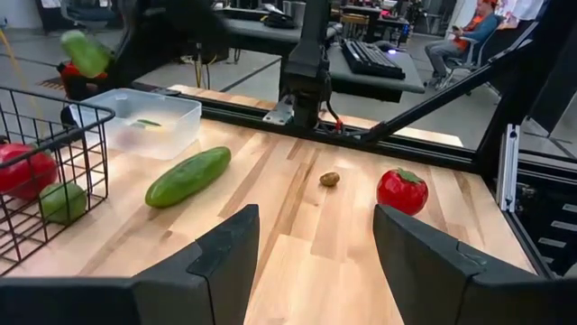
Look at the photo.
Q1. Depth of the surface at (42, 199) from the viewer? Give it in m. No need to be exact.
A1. 0.33 m

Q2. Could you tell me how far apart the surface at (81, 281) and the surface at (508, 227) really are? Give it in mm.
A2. 534 mm

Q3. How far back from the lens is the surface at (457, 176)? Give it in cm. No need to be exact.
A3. 55 cm

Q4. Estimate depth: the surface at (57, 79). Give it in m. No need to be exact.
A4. 3.12 m

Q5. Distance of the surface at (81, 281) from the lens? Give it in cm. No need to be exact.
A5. 4 cm

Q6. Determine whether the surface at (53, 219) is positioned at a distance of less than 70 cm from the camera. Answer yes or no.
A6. yes

